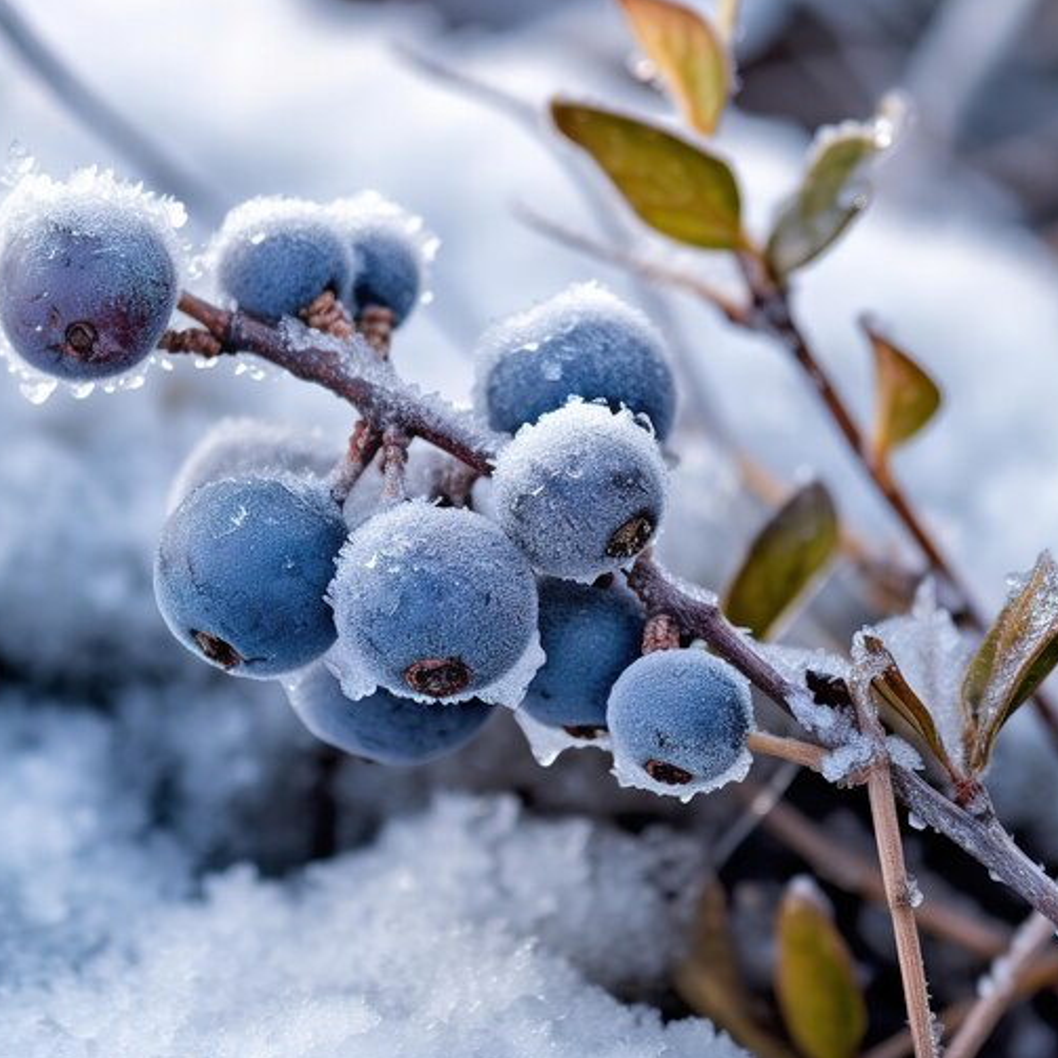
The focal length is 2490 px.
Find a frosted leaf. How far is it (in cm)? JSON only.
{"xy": [1012, 653], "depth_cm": 14.9}
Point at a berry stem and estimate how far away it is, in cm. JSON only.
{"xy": [350, 377], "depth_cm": 14.8}
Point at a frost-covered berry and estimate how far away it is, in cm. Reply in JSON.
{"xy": [432, 604], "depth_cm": 13.8}
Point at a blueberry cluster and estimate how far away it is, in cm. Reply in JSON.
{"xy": [409, 535], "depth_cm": 13.9}
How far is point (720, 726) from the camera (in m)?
0.141
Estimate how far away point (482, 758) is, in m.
0.199
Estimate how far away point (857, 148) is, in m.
0.175
